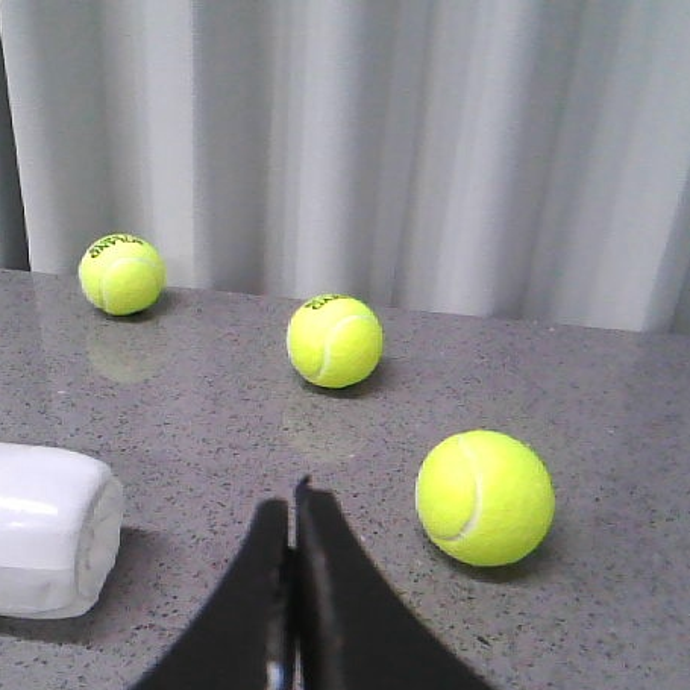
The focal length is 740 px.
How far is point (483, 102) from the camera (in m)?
0.589
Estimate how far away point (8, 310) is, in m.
0.631
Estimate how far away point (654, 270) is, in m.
0.622
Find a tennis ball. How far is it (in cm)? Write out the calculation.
Position in the image: (486, 496)
Opposite edges: (416, 498), (554, 498)
Size in pixels = 554 - 416 = 138 px
Actual size: about 6.6 cm
Distance from the camera = focal length * actual size / size in pixels = 740 * 6.6 / 138 = 35.4 cm
